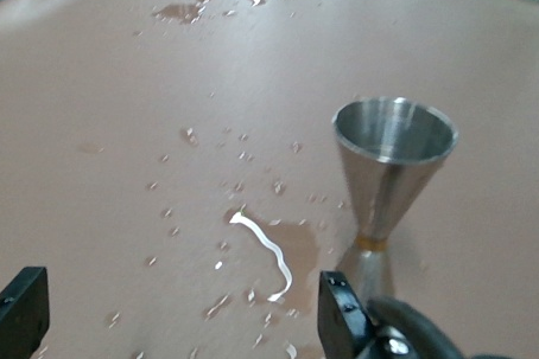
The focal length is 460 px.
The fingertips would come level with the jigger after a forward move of 44 mm.
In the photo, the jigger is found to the right of the gripper.
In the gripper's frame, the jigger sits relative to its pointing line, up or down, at 49 mm up.
